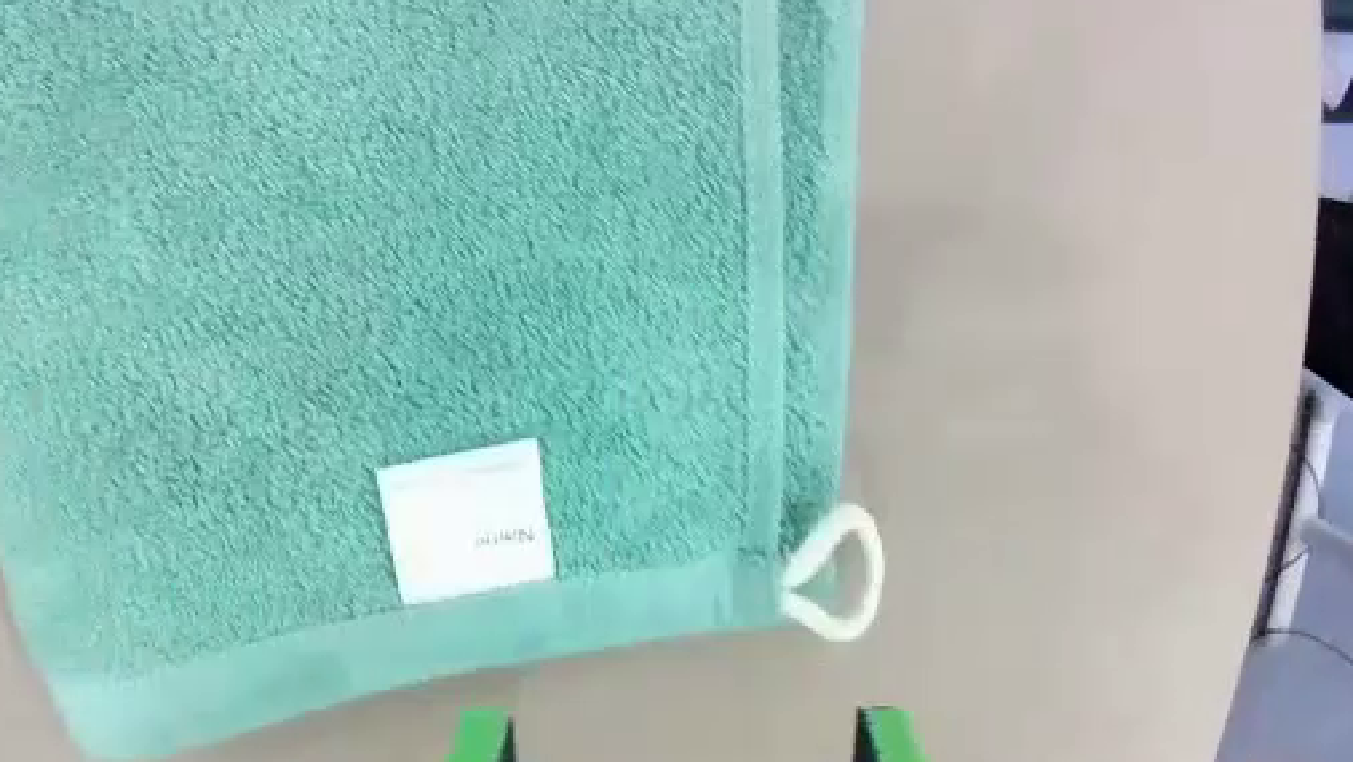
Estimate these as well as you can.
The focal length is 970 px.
Please determine how far apart the small white label at (466, 512) and the green towel at (359, 164) are. A rough figure will do. -> ~7 centimeters
Can you estimate how wide the small white label actually is? A rough figure will do. -> ~3 centimeters
which is nearer, the small white label or the green towel -> The green towel
